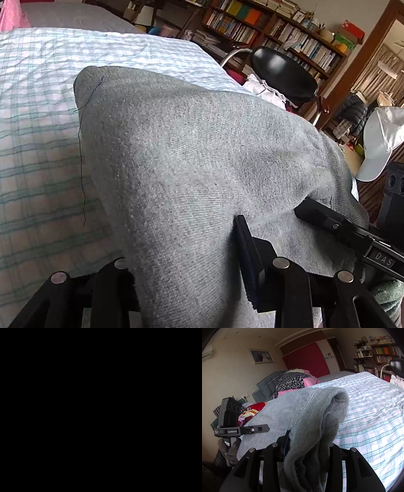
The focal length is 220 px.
In this image, the depth of the bookshelf at pixel 276,27 is roughly 1.83 m.
Straight-line distance, the white cap at pixel 386,138 to the bookshelf at pixel 276,27: 1.93 m.
From the spot at 333,17 to the black chair at pixel 283,73 it is 1.21 m.
The depth of the white cap at pixel 386,138 is 0.44 m.
